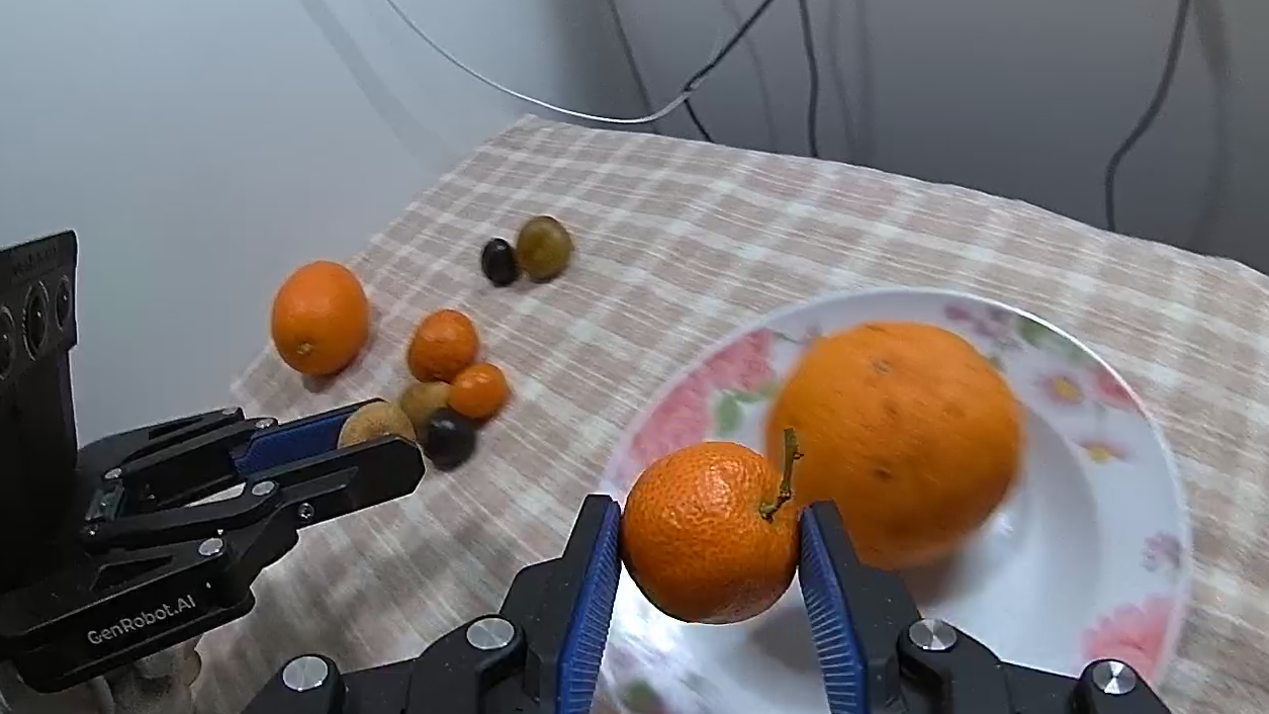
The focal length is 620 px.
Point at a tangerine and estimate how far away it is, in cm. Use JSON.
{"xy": [712, 546], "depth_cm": 10.8}
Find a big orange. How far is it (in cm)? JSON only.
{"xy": [901, 443], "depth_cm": 14.6}
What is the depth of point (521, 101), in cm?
52.3
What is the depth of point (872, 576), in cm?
9.5
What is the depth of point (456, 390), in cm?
27.2
